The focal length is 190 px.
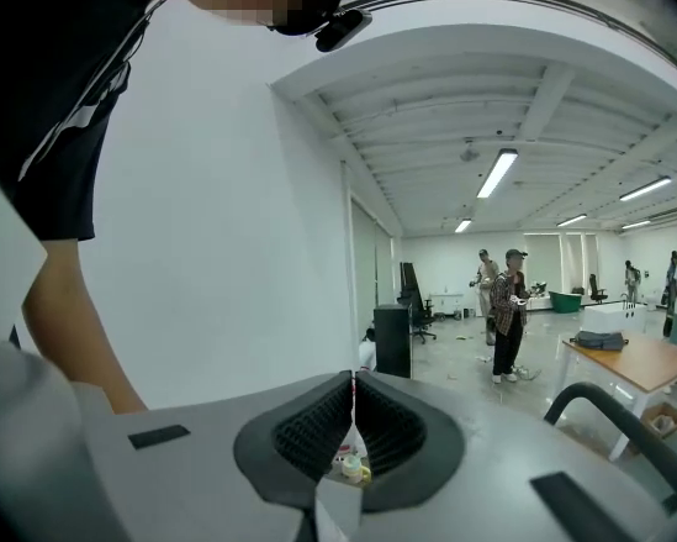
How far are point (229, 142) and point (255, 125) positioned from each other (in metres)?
0.240

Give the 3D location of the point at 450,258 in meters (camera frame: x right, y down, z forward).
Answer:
(2.975, -0.355, 4.441)

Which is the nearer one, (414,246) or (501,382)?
(501,382)

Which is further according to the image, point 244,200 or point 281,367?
point 281,367

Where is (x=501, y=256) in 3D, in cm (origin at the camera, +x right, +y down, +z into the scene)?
(439.7, -45.8, 399.0)

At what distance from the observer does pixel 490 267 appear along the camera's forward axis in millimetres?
3118

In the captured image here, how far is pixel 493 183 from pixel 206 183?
2.837m

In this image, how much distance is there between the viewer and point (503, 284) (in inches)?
66.98

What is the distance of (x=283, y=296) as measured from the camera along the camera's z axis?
3.293 ft

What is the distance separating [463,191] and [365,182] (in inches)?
74.57

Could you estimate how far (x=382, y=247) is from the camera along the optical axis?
4.183m

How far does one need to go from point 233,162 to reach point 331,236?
950 mm

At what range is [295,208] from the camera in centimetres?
115.5

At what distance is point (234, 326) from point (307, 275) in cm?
59.6

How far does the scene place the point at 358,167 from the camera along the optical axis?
2.139 meters

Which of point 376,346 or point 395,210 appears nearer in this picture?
point 376,346

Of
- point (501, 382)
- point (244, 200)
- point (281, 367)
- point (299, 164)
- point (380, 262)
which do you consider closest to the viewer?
point (244, 200)

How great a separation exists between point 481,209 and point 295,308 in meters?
4.488

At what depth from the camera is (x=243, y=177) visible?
0.797 meters

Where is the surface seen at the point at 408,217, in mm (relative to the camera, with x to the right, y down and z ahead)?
(1719, -1329, 4323)

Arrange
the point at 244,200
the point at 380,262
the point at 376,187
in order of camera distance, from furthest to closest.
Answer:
the point at 380,262 → the point at 376,187 → the point at 244,200

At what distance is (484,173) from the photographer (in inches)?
84.16

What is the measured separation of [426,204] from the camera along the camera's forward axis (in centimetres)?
350.3
